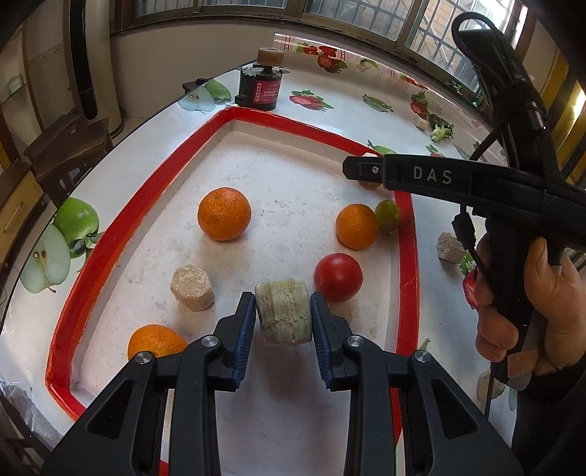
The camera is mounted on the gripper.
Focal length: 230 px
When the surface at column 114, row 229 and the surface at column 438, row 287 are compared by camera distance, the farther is the surface at column 438, row 287.
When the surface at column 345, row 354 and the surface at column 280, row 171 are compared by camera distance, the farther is the surface at column 280, row 171.
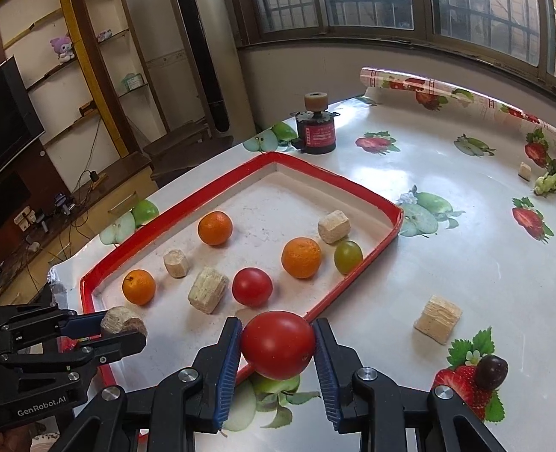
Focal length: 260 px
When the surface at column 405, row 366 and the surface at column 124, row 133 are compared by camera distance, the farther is the surface at column 124, row 133.
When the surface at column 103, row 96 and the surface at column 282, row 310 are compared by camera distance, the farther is the surface at column 103, row 96.
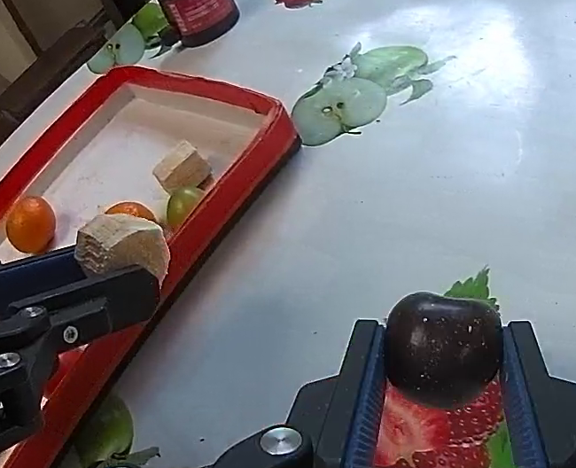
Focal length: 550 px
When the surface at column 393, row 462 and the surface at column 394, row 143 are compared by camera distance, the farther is the surface at column 394, row 143.
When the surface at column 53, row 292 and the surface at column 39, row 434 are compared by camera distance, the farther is the surface at column 39, row 434.
